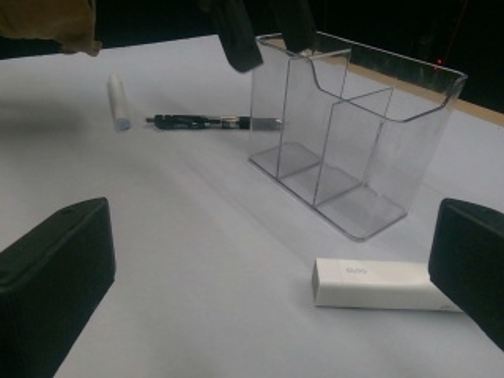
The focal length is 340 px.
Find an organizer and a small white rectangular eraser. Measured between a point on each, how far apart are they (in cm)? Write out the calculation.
Organizer: at (366, 120), depth ≈ 18.4 cm
Small white rectangular eraser: at (363, 284), depth ≈ 17.2 cm
Offset in the image plane ≈ 8.5 cm
Depth offset = 18.4 - 17.2 = 1.2 cm
Total distance = sqrt(offset in the image plane^2 + depth offset^2) = sqrt(8.5^2 + 1.2^2) = 8.6 cm
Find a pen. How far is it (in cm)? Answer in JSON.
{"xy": [169, 122], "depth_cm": 34.2}
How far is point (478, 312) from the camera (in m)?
0.076
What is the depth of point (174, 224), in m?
0.234
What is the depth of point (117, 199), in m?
0.254
